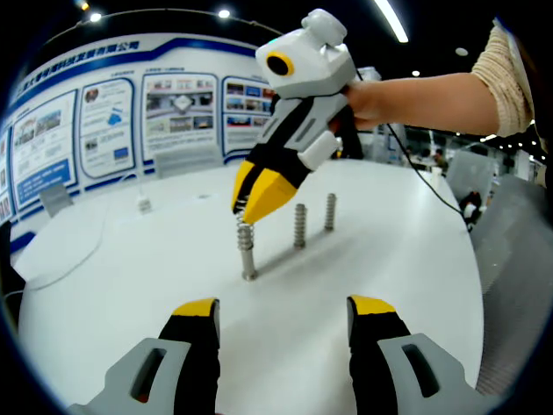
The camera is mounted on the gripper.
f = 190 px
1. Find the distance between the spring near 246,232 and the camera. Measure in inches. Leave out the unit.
6.6
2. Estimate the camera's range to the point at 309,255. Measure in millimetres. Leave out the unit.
227
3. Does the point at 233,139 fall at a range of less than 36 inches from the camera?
No.
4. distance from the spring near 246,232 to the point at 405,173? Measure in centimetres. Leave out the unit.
116.3
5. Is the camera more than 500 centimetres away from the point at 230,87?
No.
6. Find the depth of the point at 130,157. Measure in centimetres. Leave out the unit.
148.5
